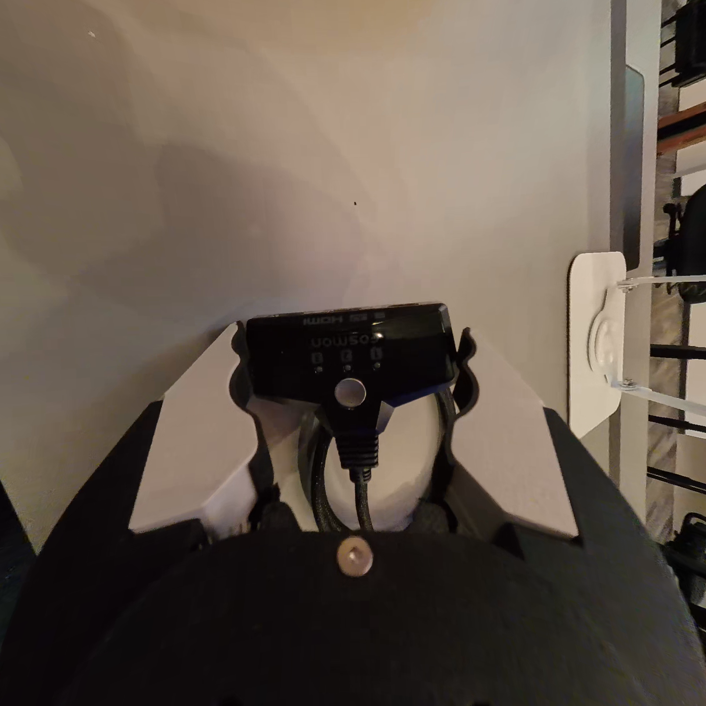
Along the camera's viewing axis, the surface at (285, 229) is 0.158 metres out.
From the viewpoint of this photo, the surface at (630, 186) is 0.411 metres away.
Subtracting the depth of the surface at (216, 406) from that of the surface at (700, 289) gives 1.083 metres.
